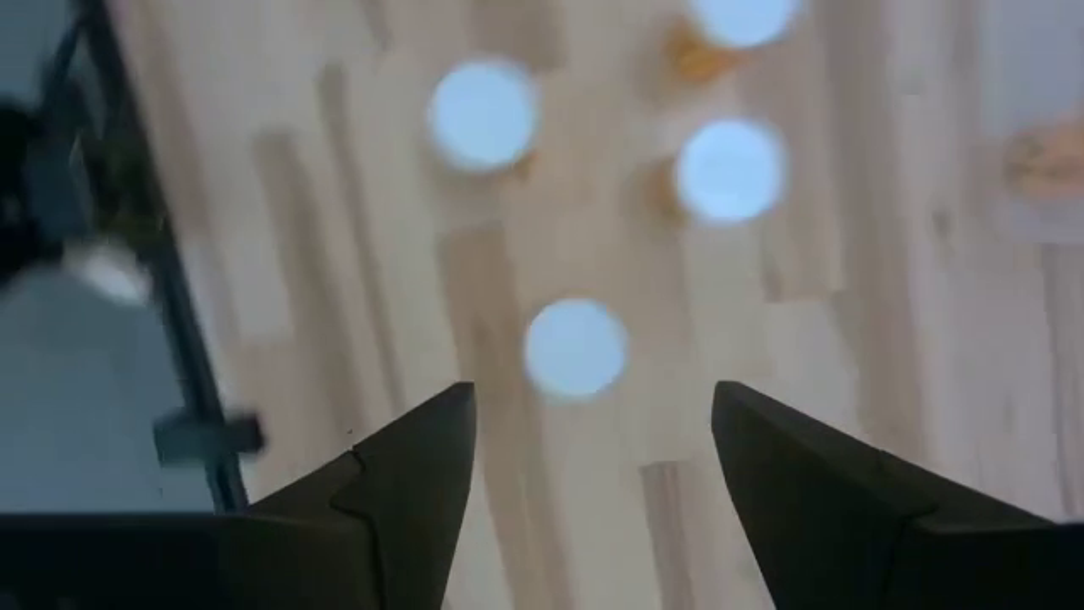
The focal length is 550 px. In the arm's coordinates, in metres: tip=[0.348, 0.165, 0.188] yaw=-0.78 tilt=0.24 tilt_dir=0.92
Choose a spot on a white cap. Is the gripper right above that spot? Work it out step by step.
White cap: at (483, 107)
Spot straight below the gripper: (578, 312)
Offset right in the image ≈ -0.041 m
Offset up in the image ≈ 0.087 m
Image right, in the arm's axes = (cos(yaw), sin(yaw)) = (cos(-0.78), sin(-0.78)) = (0.711, -0.703)
Image up, in the arm's axes = (-sin(yaw), cos(yaw)) = (0.703, 0.711)
Move = offset right * image right + offset up * image up = -0.041 * (0.711, -0.703) + 0.087 * (0.703, 0.711) = (0.032, 0.091) m
Goal = tip + move = (0.348, 0.165) + (0.032, 0.091) = (0.380, 0.256) m
Distance to move = sqrt(0.032^2 + 0.091^2) = 0.096 m
Lined up (within 0.02 m)? 0.096 >= 0.02, so no
